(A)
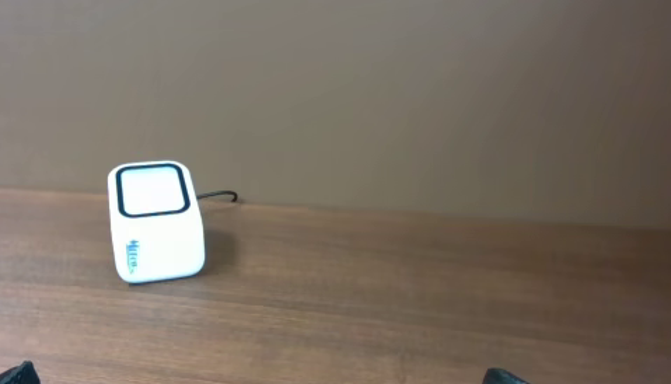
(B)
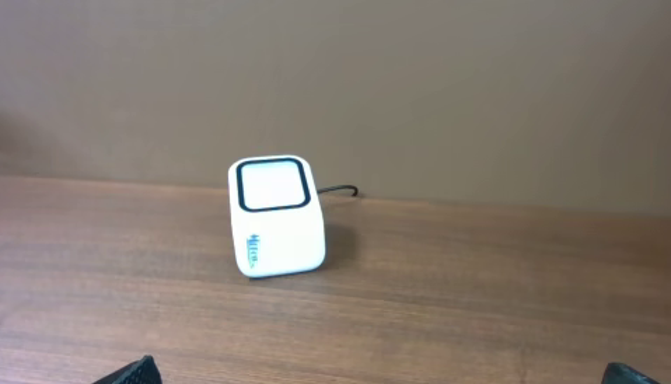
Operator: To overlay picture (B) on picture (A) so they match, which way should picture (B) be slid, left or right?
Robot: Left.
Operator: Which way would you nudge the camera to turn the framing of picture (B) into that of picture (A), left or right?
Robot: Right.
